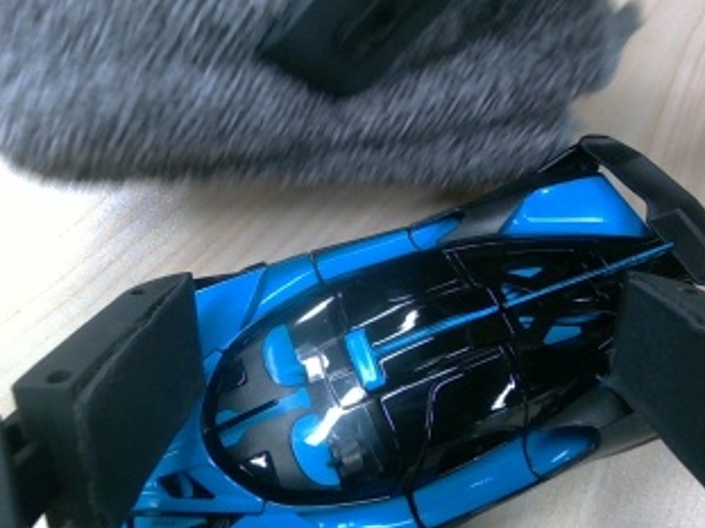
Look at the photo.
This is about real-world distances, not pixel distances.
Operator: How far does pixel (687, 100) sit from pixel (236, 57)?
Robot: About 17.4 cm.
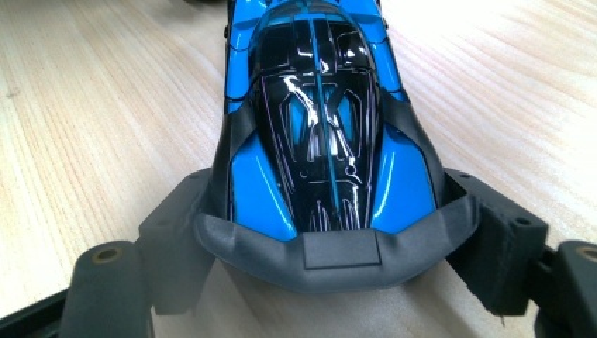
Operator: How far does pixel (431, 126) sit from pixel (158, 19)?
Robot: About 15.2 cm.
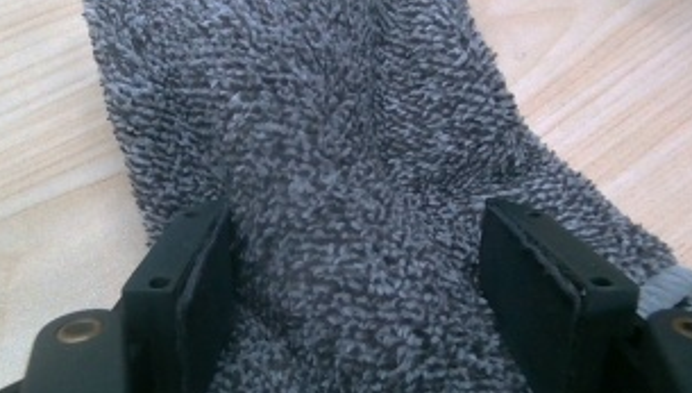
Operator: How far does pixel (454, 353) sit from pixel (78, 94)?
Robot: About 12.0 cm.
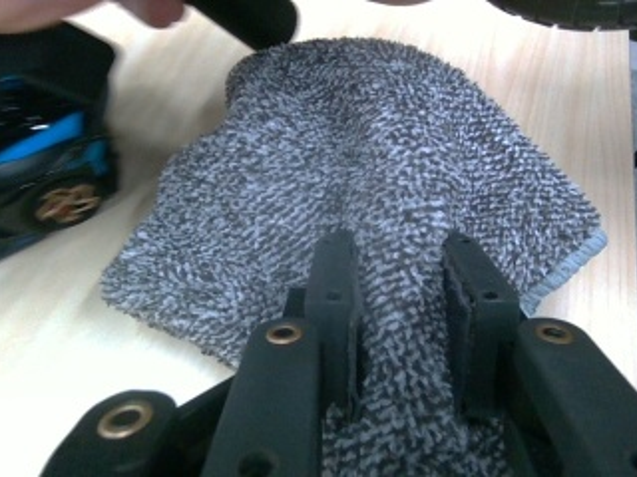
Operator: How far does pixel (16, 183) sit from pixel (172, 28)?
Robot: About 11.4 cm.
